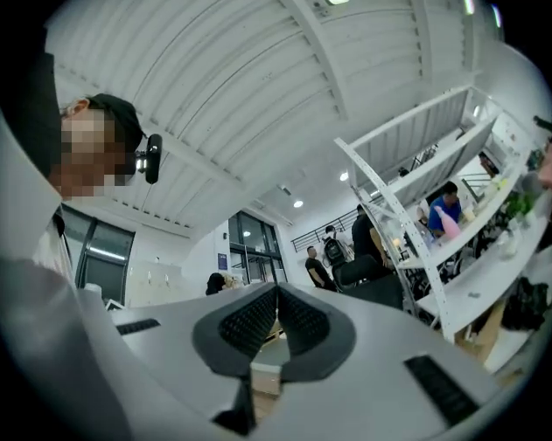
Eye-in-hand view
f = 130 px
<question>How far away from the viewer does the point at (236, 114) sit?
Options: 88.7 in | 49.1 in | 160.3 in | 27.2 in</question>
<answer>49.1 in</answer>
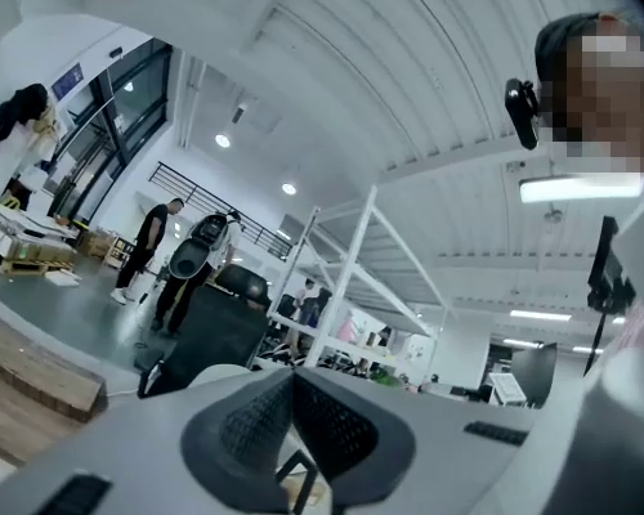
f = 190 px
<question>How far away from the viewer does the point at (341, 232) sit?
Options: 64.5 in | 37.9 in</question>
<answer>64.5 in</answer>
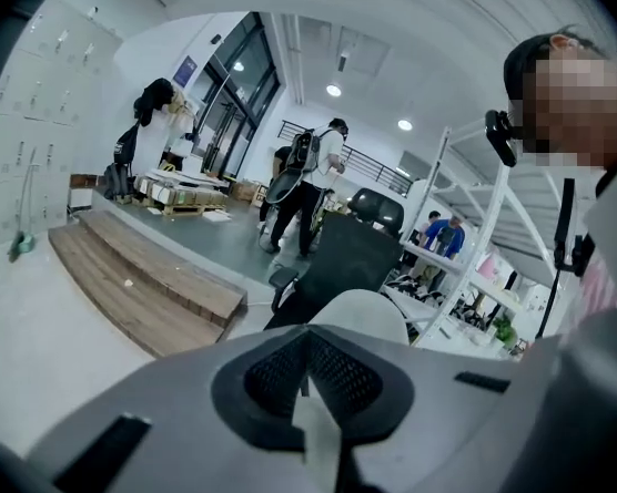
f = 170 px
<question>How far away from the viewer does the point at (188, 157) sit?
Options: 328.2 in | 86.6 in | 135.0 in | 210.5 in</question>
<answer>86.6 in</answer>
